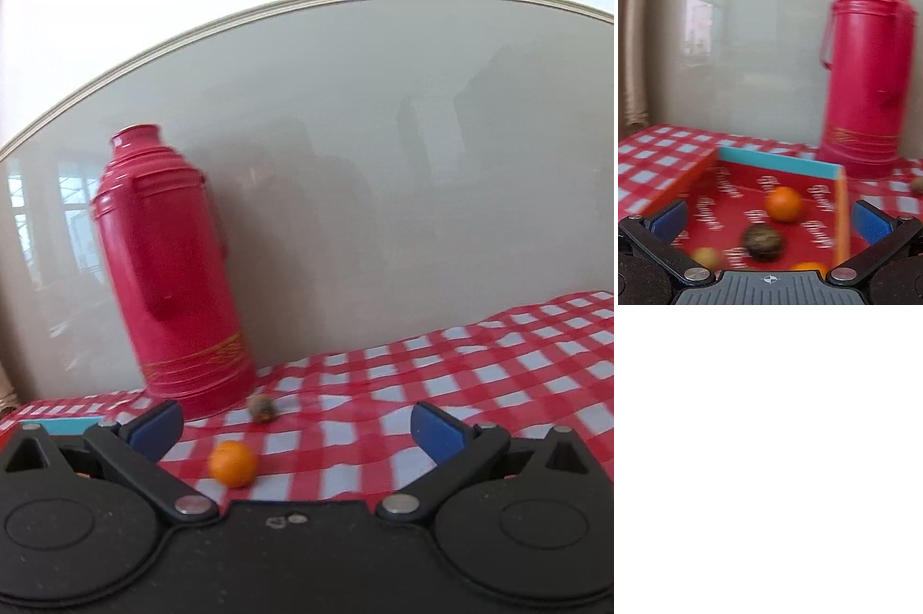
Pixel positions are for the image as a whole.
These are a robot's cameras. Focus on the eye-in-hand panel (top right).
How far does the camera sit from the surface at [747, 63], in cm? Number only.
53.4

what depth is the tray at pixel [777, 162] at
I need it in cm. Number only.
32.4

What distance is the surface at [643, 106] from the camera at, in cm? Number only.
59.2

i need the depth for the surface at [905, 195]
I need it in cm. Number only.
34.2

